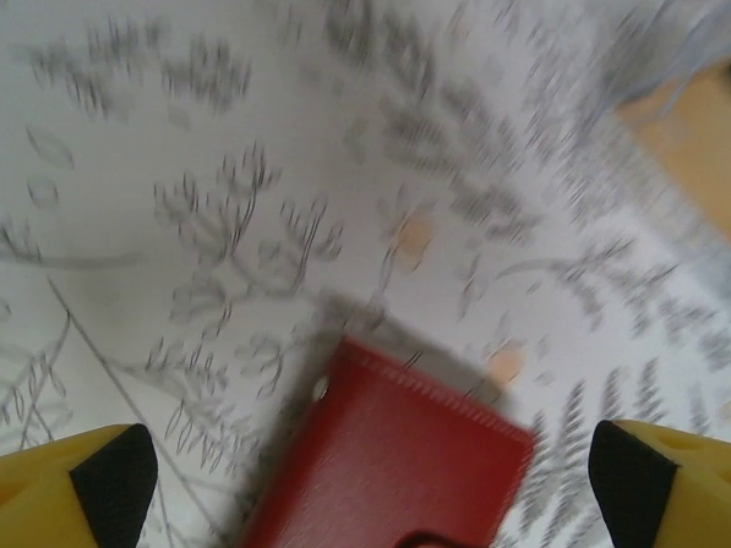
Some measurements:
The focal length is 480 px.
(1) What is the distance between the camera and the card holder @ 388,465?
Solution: 137 mm
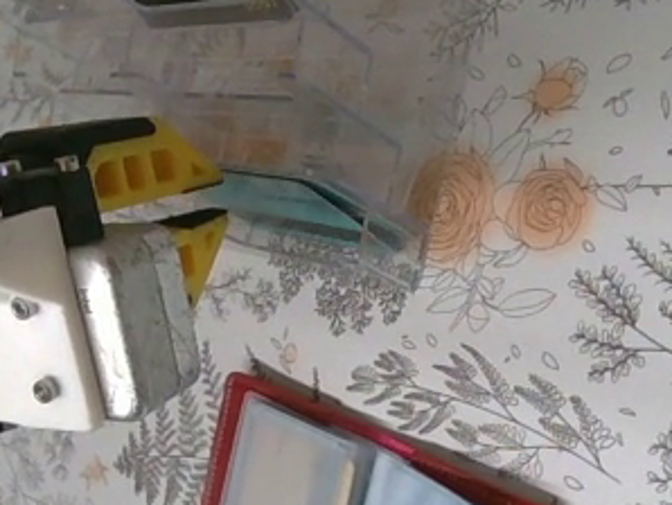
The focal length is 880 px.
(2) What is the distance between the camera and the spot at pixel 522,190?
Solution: 286 mm
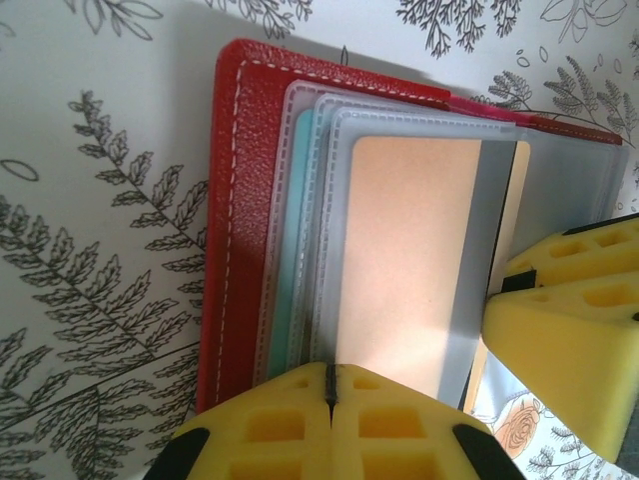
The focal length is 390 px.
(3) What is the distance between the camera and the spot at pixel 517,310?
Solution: 101 mm
